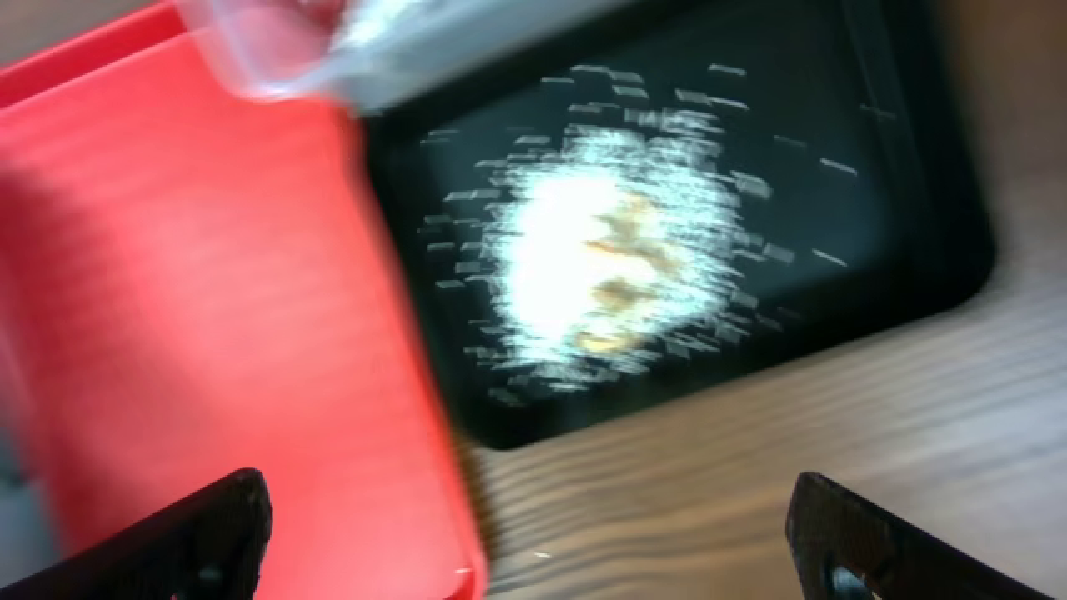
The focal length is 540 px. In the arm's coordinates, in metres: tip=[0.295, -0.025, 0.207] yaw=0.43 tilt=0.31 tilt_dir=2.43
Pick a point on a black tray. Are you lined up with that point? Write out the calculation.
Black tray: at (842, 90)
Going straight down, the gripper lands at: (581, 306)
Offset right in the image ~ 0.127 m
Offset up in the image ~ 0.111 m
Image right, in the arm's axes = (cos(yaw), sin(yaw)) = (cos(0.43), sin(0.43)) = (0.909, 0.417)
Image up, in the arm's axes = (-sin(yaw), cos(yaw)) = (-0.417, 0.909)
Move = offset right * image right + offset up * image up = 0.127 * (0.909, 0.417) + 0.111 * (-0.417, 0.909) = (0.069, 0.154) m
Goal = tip + move = (0.295, -0.025) + (0.069, 0.154) = (0.364, 0.129) m
Distance to move = sqrt(0.069**2 + 0.154**2) = 0.169 m
Lined up (within 0.02 m)? 0.169 >= 0.02, so no
